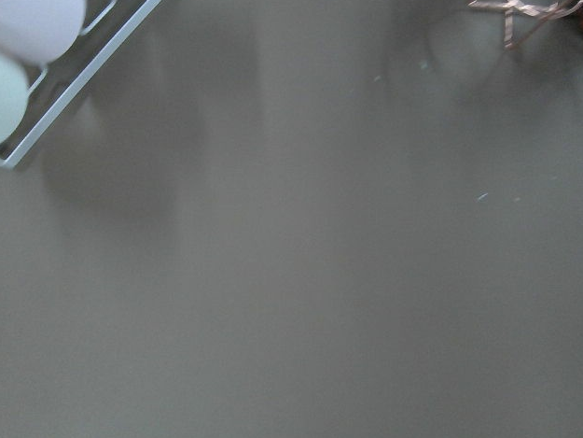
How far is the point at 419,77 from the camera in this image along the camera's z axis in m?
0.36

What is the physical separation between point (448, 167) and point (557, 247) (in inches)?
4.50

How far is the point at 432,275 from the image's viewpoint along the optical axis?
356mm

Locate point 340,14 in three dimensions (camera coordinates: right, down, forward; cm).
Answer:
(4.2, -17.2, 36.5)

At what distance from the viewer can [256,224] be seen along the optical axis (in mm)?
356

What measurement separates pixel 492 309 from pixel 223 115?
276mm

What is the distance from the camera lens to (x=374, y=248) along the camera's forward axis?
1.166 ft

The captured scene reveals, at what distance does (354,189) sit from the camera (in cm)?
35.7

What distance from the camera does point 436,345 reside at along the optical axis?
355mm

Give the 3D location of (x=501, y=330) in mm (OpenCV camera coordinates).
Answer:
(174, 92, 358)

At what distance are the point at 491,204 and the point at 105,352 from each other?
0.34 m

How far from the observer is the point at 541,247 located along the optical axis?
362 mm

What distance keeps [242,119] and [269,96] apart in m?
0.03

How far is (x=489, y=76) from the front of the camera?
36.8cm

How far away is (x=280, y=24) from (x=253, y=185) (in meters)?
0.14

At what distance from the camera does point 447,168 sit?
0.36m

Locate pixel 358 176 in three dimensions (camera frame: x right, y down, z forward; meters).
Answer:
(0.055, -0.035, 0.358)

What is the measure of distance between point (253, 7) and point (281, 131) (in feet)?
0.35
